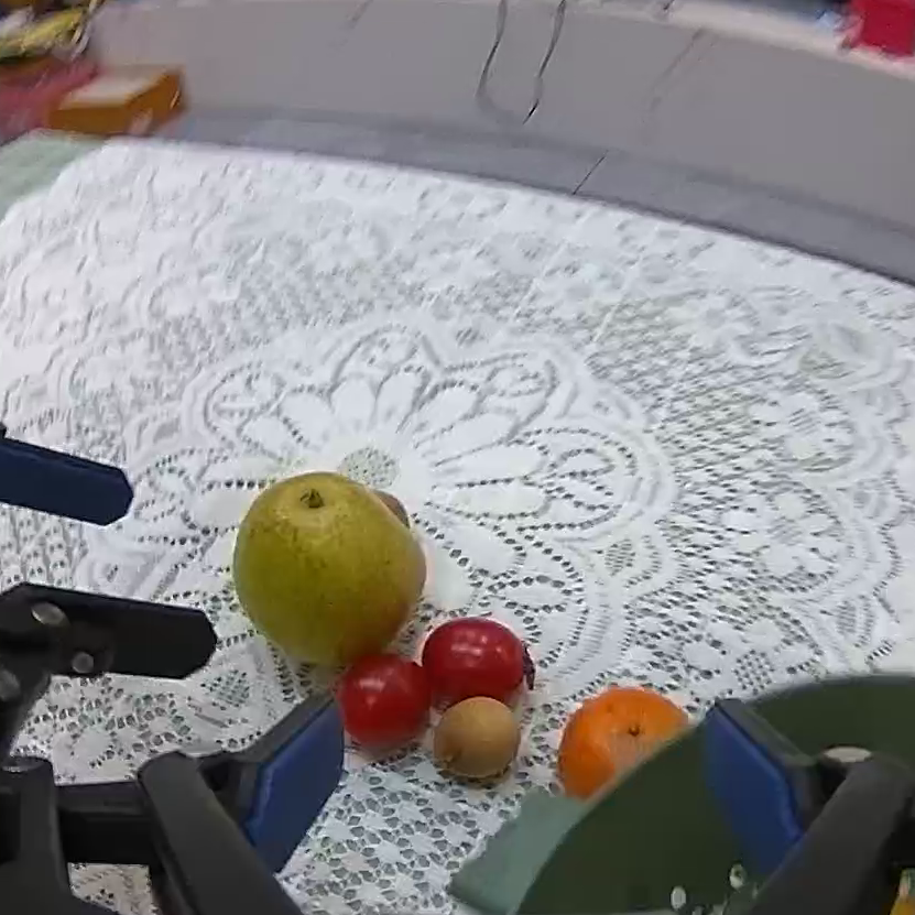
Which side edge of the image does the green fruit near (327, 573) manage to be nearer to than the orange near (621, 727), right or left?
Left
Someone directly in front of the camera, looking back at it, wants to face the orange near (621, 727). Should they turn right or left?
Left
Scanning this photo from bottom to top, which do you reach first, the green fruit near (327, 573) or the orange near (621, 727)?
The orange
